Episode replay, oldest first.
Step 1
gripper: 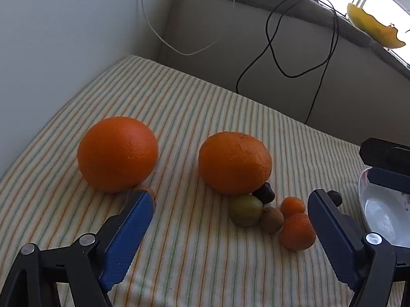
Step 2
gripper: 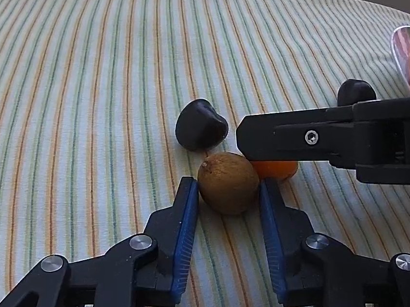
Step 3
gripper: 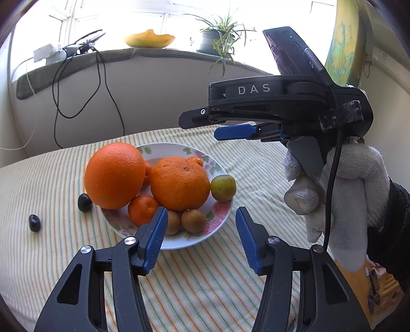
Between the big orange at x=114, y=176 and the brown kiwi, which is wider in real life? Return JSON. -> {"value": "big orange"}
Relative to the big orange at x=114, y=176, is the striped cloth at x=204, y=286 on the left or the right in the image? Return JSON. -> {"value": "right"}
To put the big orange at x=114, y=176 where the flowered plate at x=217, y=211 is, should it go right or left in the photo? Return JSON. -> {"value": "right"}
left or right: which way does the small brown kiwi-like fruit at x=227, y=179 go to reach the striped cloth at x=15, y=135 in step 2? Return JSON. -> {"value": "left"}
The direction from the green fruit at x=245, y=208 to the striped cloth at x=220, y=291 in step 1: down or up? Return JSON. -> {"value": "down"}
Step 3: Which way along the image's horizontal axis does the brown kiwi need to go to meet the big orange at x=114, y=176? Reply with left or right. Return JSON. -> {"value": "left"}
